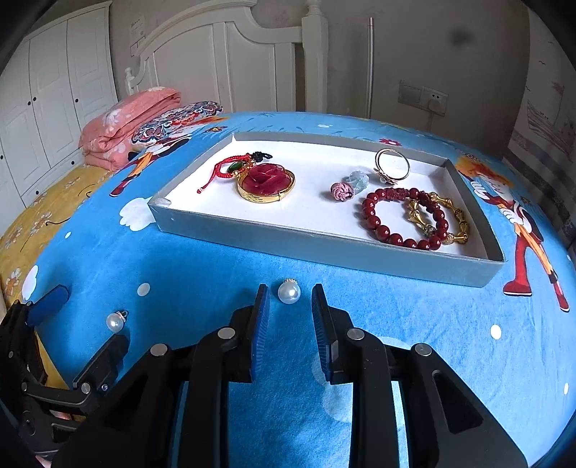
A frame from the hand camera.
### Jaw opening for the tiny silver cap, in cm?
1.4

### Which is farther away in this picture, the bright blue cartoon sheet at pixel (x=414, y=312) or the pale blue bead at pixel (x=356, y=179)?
pale blue bead

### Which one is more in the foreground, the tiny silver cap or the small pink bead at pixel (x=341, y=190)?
tiny silver cap

